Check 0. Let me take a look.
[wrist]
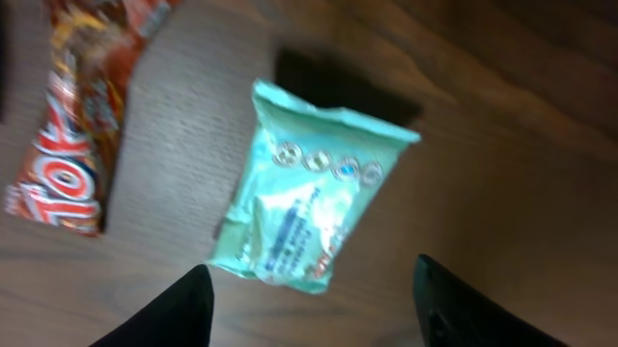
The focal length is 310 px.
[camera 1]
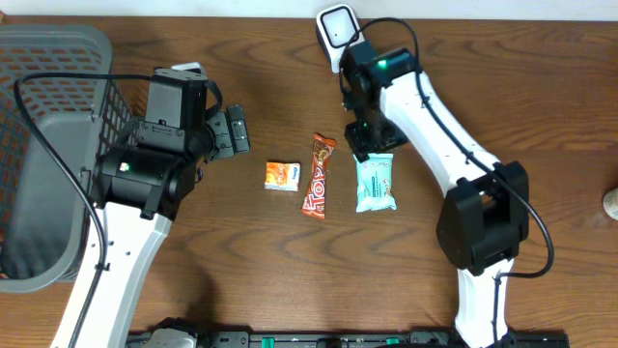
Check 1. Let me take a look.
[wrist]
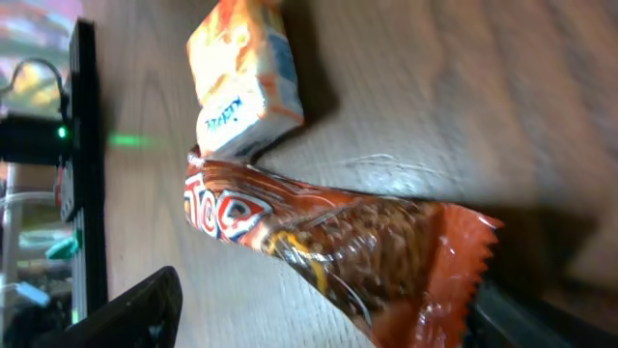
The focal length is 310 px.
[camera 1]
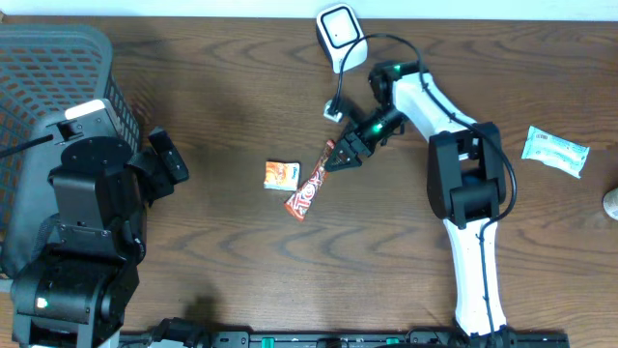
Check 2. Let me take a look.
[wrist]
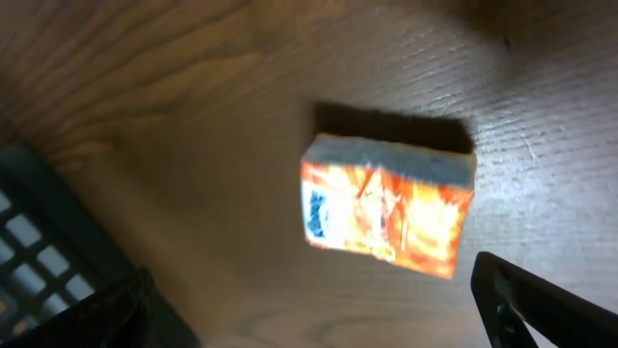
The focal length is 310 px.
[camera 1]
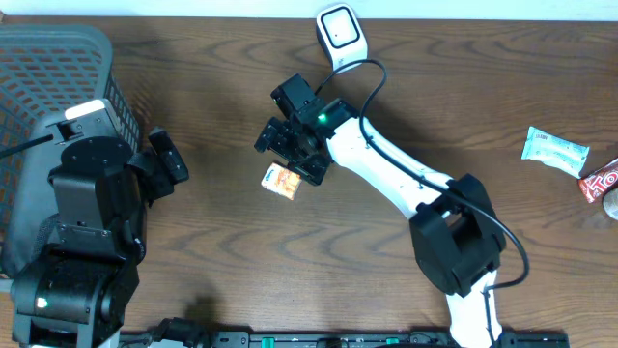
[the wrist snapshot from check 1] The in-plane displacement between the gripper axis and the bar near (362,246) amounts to 16 mm right and 15 mm up.
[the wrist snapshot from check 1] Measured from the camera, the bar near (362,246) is 88 mm away.
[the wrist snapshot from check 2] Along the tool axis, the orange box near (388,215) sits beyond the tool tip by 41 mm.
